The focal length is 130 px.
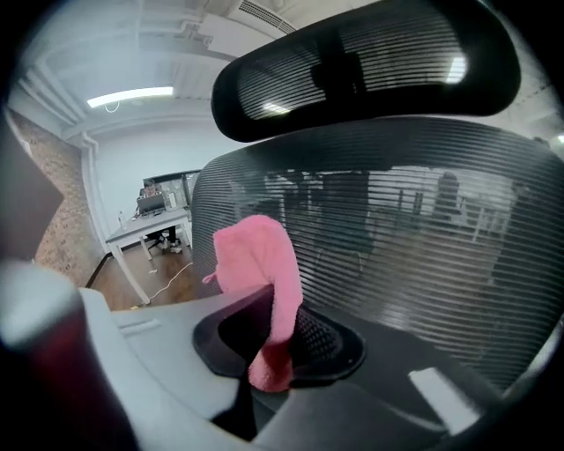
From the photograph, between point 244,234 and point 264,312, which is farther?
point 244,234

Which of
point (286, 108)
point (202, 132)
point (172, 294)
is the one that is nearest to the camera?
point (286, 108)

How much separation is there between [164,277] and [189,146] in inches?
111.88

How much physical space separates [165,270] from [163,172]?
225.3 centimetres

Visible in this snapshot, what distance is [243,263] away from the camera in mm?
109

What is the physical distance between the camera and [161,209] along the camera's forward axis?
142.8cm

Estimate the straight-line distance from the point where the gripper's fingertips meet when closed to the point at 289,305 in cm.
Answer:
2.2

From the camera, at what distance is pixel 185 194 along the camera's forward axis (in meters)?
2.821

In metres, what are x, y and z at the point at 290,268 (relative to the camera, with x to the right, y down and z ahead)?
(0.006, 0.034, 0.097)

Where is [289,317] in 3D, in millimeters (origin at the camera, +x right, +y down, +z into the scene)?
(5, 73, 89)

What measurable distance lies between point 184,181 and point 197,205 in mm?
3497

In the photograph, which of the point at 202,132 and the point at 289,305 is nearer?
the point at 289,305

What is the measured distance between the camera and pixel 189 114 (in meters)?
1.884

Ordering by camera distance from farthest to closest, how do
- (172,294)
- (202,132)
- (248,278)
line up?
(202,132), (172,294), (248,278)

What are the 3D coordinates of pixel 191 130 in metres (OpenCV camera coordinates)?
(-2.157, -2.176, 2.404)

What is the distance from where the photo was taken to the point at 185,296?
1068mm

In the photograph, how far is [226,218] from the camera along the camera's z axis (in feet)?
0.590

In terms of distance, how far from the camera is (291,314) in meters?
0.089

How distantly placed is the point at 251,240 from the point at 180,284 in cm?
172.2

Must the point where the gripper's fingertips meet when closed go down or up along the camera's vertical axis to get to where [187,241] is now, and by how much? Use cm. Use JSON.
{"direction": "down", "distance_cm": 29.6}

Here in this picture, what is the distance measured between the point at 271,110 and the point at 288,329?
253 mm

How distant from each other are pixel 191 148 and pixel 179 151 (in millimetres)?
303

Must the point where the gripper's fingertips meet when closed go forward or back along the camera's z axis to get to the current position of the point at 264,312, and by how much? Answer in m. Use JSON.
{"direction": "back", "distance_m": 0.022}

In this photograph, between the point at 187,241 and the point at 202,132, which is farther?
the point at 202,132

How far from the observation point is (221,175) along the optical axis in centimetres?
19.4

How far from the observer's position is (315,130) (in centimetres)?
11.6

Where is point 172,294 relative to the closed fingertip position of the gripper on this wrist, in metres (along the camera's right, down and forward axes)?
(-1.162, 0.709, 0.955)
